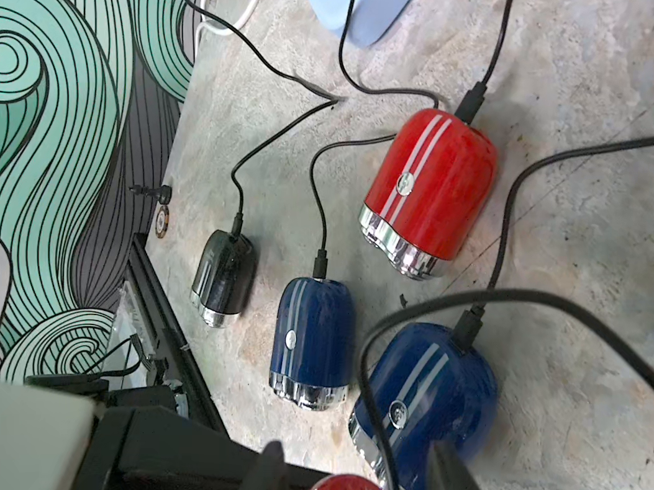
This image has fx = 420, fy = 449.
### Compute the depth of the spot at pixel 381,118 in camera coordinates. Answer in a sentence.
The range from the camera to the spot at pixel 381,118 is 0.248 m.

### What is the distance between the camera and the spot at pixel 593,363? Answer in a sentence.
The camera is separated from the spot at pixel 593,363 by 0.149 m.

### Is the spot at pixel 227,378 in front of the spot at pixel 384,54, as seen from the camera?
no

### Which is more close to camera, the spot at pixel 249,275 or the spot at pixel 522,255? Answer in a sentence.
Depth-wise, of the spot at pixel 249,275 and the spot at pixel 522,255, the nearer is the spot at pixel 522,255.

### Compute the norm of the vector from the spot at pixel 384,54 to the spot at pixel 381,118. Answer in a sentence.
Measured point to point, the spot at pixel 384,54 and the spot at pixel 381,118 are 0.038 m apart.

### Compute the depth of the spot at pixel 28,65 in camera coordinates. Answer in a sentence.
From where the picture was taken, the spot at pixel 28,65 is about 0.487 m away.

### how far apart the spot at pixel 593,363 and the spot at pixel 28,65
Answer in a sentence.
A string stretched from the spot at pixel 593,363 to the spot at pixel 28,65 would measure 0.599 m.

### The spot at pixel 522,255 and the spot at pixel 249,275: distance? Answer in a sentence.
The real-world distance between the spot at pixel 522,255 and the spot at pixel 249,275 is approximately 0.228 m.

